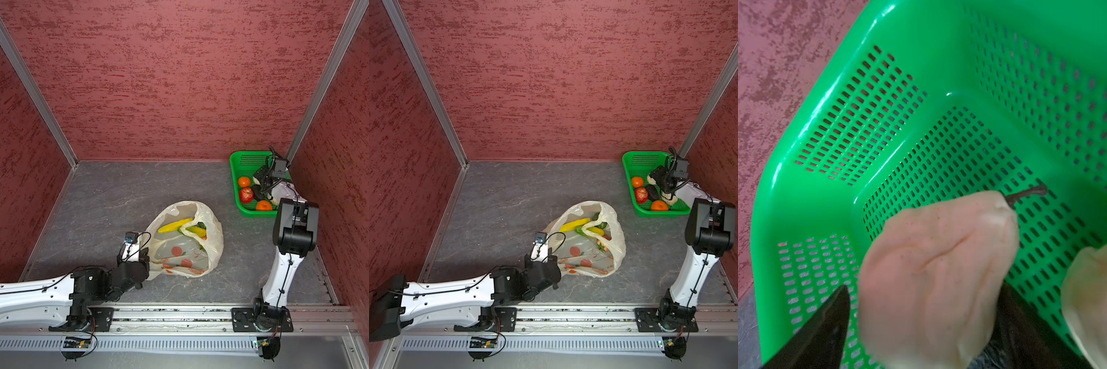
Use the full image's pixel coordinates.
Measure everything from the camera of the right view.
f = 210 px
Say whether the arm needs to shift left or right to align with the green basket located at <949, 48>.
Right

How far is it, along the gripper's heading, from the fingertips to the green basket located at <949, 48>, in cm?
13.5 cm

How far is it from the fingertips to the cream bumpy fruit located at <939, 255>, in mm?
25 mm

